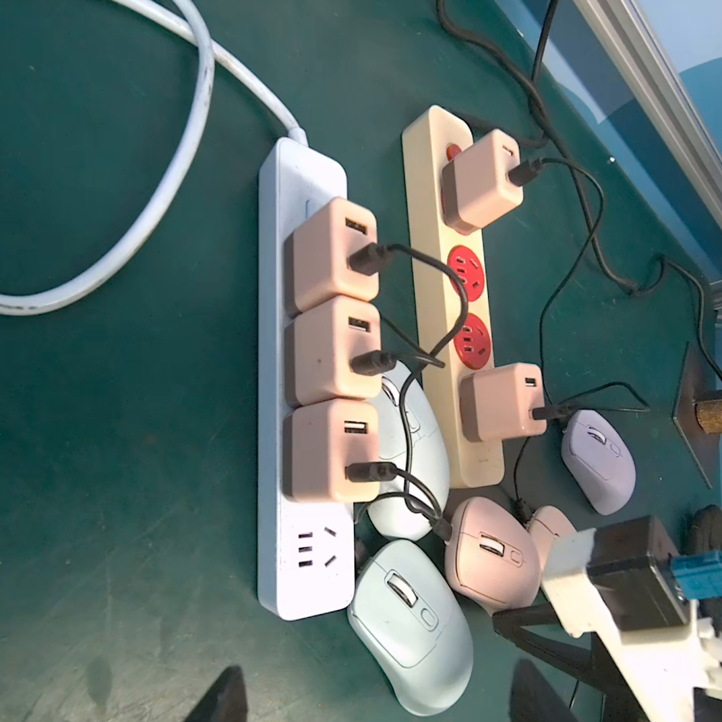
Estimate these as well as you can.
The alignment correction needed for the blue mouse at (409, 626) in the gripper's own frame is 17 mm to the right and 119 mm down.
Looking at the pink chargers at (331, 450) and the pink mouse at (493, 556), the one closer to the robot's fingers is the pink chargers.
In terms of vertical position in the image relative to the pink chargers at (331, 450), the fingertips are further down.
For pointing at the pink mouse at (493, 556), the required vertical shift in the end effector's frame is down.
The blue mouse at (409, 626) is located 161 mm from the end effector's fingertips.
